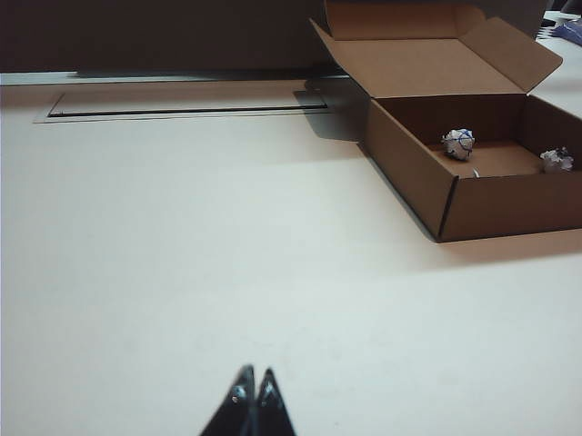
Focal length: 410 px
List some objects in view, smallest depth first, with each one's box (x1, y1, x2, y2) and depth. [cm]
crumpled paper ball: [540, 147, 574, 173], 43.6 cm
crumpled paper ball: [441, 129, 475, 161], 47.1 cm
brown cardboard box: [313, 2, 582, 242], 53.5 cm

